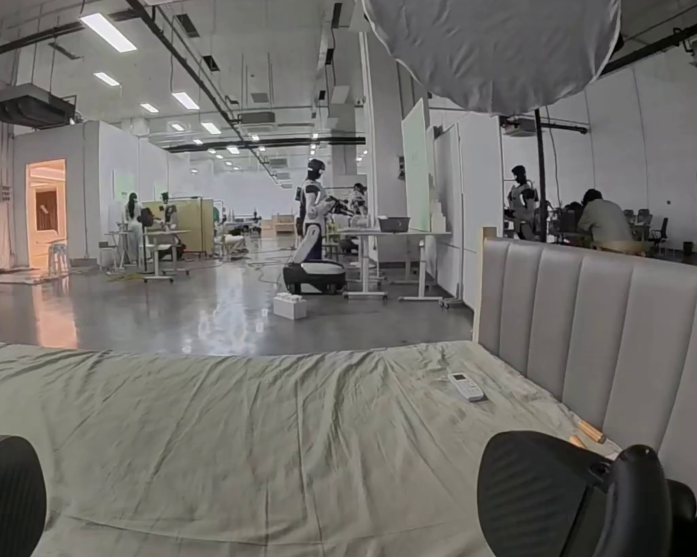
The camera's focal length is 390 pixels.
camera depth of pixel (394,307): 391.9cm
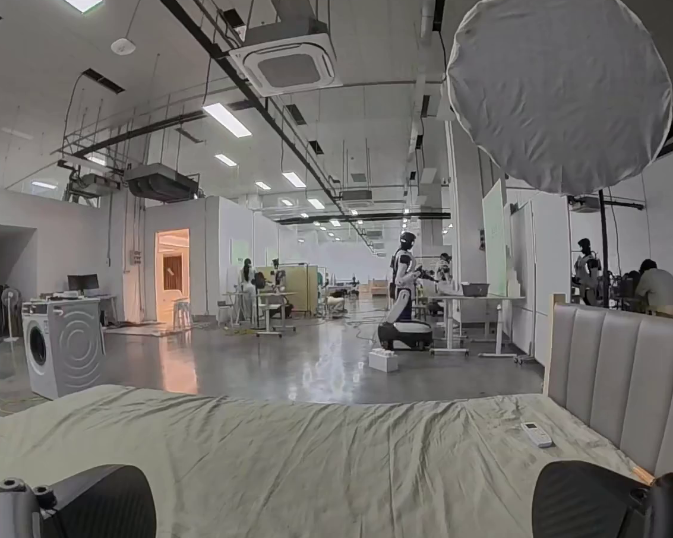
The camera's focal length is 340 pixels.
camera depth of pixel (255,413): 106.4cm
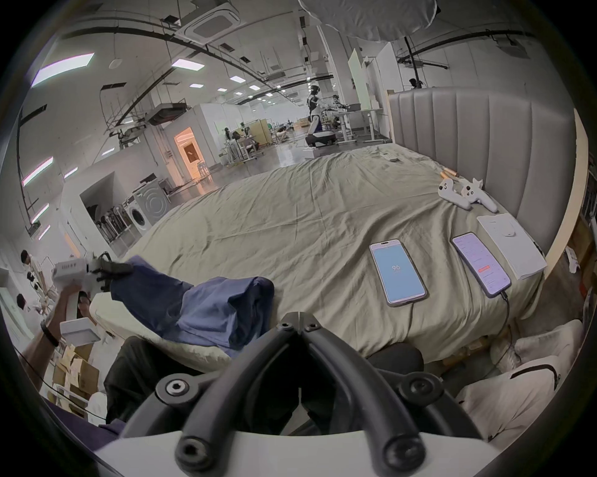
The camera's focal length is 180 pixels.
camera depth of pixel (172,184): 613.8cm
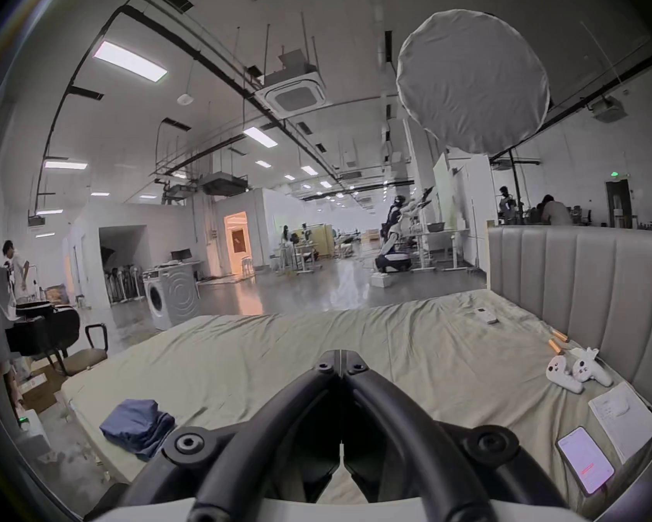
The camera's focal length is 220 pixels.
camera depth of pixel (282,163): 797.9cm
